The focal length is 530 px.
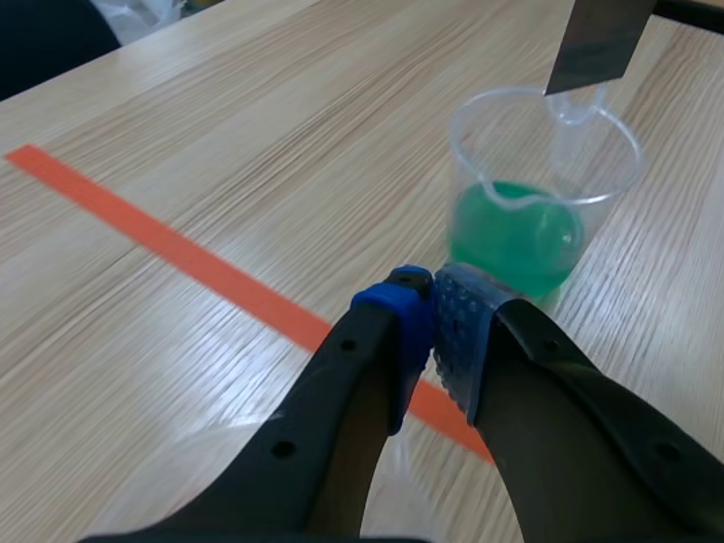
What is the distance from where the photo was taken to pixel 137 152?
38.0cm

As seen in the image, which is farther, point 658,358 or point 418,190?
point 418,190

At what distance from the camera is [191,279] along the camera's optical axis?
305 mm

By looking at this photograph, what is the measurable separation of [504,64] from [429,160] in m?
0.166

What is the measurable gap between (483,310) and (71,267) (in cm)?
28.0

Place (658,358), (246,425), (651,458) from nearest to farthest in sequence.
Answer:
1. (651,458)
2. (246,425)
3. (658,358)

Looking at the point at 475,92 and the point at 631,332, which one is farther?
the point at 475,92

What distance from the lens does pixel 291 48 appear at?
483mm

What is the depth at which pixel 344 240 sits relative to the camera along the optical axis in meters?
0.327

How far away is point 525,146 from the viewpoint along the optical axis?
1.006 ft

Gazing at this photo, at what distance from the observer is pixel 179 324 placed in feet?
0.936

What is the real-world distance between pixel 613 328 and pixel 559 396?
0.231m

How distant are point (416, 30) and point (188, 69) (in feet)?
0.714

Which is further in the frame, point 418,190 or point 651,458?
point 418,190

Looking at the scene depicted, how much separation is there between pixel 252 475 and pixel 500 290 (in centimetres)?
6.5

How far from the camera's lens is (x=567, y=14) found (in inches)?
21.67

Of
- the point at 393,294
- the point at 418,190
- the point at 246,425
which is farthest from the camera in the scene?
the point at 418,190

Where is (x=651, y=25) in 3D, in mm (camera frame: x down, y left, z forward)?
(-260, -304, 537)

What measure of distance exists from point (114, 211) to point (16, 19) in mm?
232

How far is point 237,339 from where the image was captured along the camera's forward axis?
0.918 feet

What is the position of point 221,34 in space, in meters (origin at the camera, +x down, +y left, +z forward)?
(-0.220, 0.130, 0.498)

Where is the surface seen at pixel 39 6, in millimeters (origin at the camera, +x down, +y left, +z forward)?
(-219, 265, 448)

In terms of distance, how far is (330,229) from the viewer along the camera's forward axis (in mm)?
333
